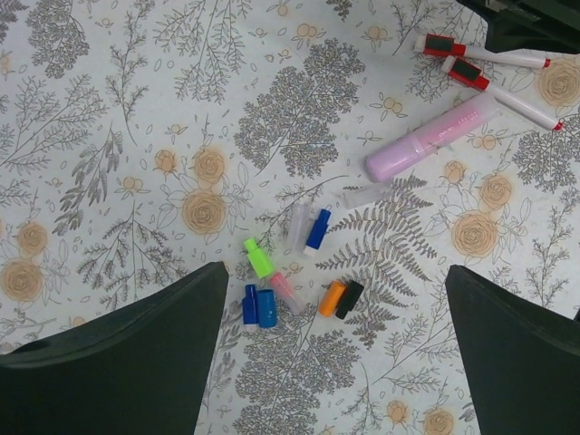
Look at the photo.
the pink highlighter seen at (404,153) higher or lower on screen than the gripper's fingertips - higher
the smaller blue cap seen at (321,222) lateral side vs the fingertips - left
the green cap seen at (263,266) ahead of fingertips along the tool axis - 0.103 metres
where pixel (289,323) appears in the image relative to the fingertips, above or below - below
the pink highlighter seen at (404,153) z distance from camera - 0.317 metres
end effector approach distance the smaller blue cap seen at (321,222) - 0.131 metres
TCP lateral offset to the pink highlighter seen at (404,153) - 0.052 metres to the right
